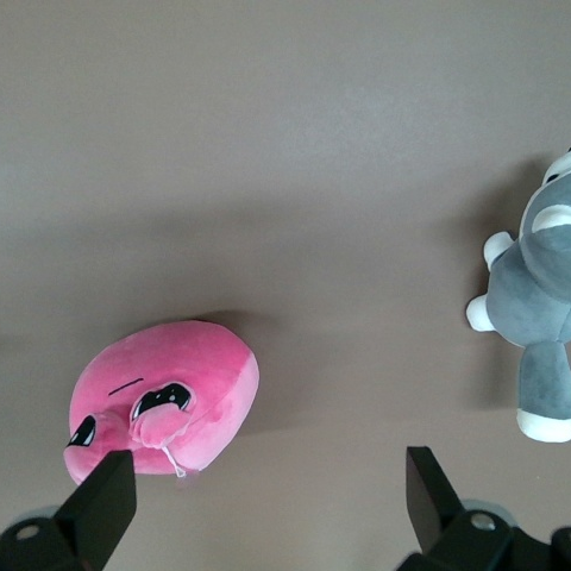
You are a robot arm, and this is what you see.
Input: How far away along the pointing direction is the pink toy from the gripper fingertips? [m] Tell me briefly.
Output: The pink toy is 0.199 m ahead.
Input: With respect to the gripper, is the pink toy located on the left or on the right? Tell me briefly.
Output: From what I can see, left.
